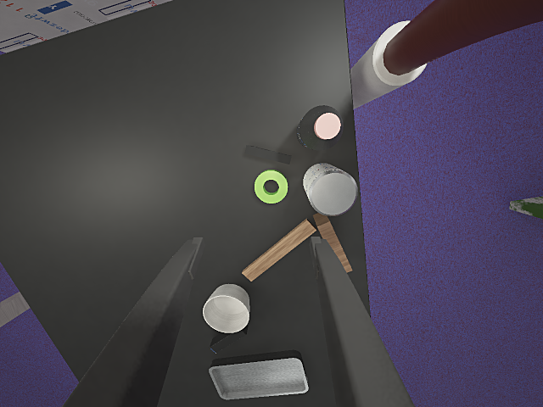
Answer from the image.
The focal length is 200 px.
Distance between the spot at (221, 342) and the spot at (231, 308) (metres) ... 0.092
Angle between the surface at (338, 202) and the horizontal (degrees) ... 0
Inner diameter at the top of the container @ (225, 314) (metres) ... 0.104
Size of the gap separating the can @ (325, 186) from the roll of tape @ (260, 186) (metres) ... 0.031
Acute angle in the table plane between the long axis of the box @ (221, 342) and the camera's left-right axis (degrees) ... 40
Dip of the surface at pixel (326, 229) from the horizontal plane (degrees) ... 1
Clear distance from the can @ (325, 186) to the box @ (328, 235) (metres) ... 0.026
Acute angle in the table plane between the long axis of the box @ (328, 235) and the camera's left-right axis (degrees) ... 63
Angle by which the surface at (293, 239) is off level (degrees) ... 1
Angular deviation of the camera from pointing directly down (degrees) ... 17
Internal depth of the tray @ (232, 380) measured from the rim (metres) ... 0.013
